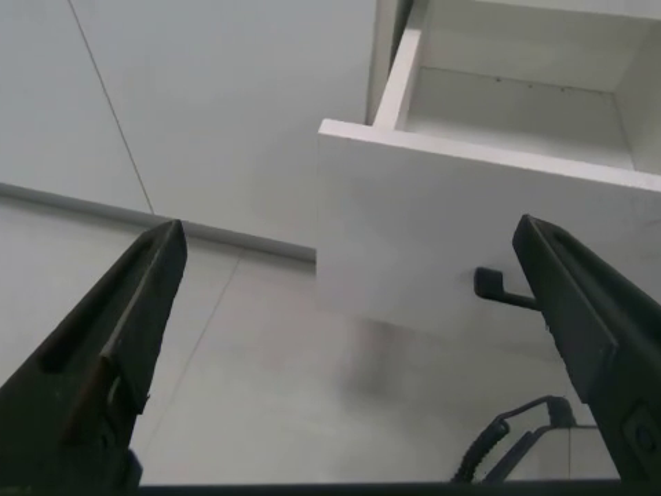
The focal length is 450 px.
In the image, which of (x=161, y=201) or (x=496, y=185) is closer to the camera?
(x=496, y=185)

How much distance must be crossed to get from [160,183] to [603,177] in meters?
0.679

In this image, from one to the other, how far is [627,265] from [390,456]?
493 mm

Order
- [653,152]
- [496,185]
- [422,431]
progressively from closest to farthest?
[496,185], [653,152], [422,431]

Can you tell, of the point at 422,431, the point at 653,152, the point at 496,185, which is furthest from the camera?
the point at 422,431

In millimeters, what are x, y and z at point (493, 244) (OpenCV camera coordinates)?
(122, -3, 342)

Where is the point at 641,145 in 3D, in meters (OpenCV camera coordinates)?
(0.377, -0.125, 0.554)

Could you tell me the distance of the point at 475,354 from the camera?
805 millimetres

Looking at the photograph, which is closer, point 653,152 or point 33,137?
point 653,152

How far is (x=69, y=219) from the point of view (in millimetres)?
953

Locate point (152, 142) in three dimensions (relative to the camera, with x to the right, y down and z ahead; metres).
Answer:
(-0.284, -0.167, 0.704)

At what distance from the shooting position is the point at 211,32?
54.6 cm

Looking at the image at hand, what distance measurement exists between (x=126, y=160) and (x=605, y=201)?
705 millimetres

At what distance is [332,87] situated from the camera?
0.566 metres

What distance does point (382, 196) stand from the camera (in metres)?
0.334

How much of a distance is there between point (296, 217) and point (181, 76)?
0.906ft

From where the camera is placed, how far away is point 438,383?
0.765 meters

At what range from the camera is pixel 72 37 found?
0.594m

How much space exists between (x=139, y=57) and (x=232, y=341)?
473mm

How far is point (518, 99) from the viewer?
0.647 metres

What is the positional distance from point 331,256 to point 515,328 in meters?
0.180

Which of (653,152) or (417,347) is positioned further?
(417,347)

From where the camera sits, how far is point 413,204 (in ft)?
1.092
